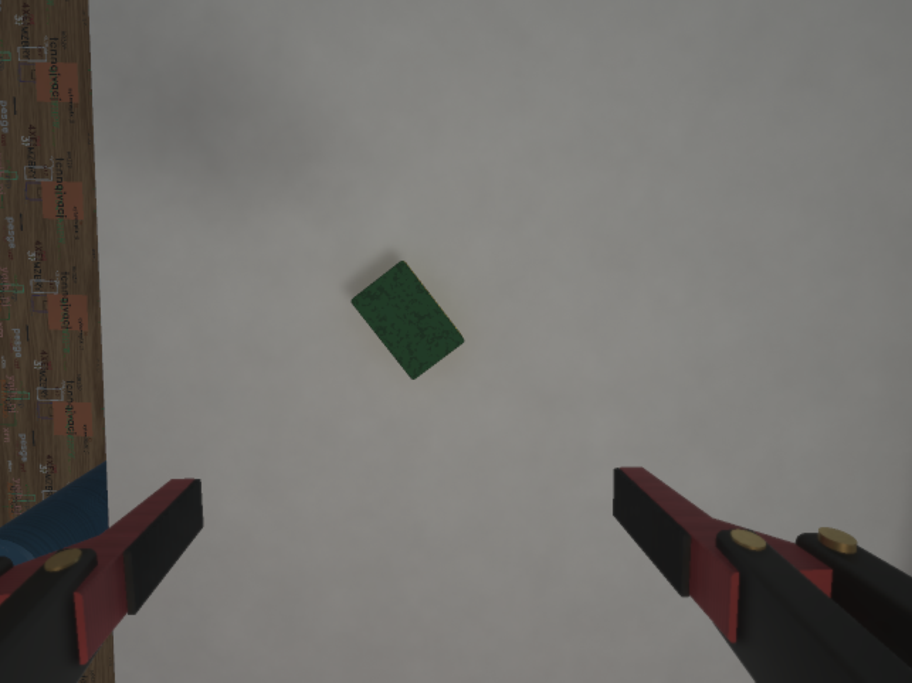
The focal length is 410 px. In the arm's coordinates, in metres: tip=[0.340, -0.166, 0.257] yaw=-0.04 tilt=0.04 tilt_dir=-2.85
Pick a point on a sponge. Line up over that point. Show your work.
Sponge: at (407, 319)
Going straight down, the gripper lands at: (417, 327)
Error right in the picture ≈ -0.008 m
Error up in the picture ≈ 0.007 m
Picture right, in the arm's axes = (cos(yaw), sin(yaw)) = (cos(-0.04), sin(-0.04)) = (0.999, -0.040)
Picture up, in the arm's axes = (-sin(yaw), cos(yaw)) = (0.040, 0.999)
Move = error right × picture right + error up × picture up = -0.008 × (0.999, -0.040) + 0.007 × (0.040, 0.999) = (-0.008, 0.007) m
Target = tip + move = (0.340, -0.166) + (-0.008, 0.007) = (0.332, -0.159) m
Length of the move = √((-0.008)² + 0.007²) = 0.011 m
Lined up before moving (within 0.02 m)? 0.011 < 0.02, so yes
